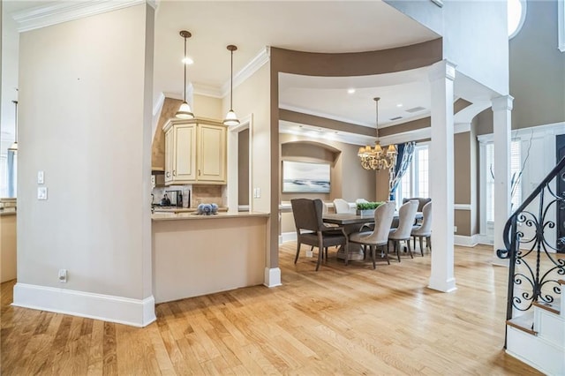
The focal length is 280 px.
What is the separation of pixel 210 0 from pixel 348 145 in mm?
5710

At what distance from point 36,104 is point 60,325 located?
2.13 m

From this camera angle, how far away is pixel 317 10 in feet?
9.53

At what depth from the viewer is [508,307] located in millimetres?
2188

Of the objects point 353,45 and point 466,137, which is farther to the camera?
point 466,137

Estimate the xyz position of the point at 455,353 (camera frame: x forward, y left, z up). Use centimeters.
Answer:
(209, -127, -122)

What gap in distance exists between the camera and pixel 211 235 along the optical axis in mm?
3283

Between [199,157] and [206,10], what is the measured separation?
2287mm

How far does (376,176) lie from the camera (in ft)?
27.7

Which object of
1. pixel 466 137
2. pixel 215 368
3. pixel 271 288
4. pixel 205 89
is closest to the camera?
pixel 215 368

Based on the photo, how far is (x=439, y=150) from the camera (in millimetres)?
3438

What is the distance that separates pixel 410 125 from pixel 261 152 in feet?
16.4

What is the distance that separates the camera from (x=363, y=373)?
6.17 ft

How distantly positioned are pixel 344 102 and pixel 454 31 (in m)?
2.53

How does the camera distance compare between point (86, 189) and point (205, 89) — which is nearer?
point (86, 189)

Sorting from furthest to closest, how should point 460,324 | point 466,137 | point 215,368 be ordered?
1. point 466,137
2. point 460,324
3. point 215,368

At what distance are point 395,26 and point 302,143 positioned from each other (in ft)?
13.7

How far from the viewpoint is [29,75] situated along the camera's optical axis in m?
2.88

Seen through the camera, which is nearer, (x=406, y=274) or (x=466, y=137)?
(x=406, y=274)

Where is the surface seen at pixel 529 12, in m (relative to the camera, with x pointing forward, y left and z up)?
(5.68, -4.93, 3.50)

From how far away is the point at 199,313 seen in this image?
2.75m

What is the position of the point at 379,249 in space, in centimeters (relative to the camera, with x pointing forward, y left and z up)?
(557, -189, -120)

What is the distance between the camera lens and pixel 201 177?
4.66 meters
